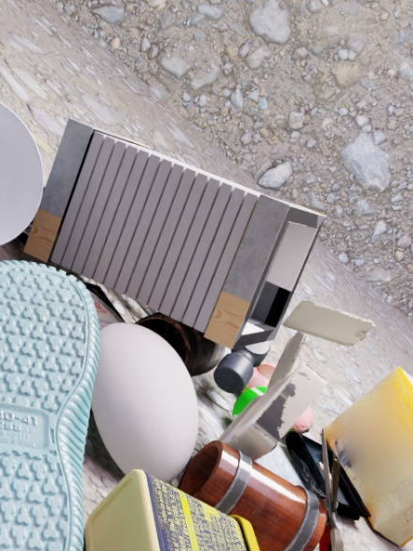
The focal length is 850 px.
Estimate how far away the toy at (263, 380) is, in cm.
108.7
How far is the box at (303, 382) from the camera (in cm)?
83.3
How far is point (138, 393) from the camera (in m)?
0.723
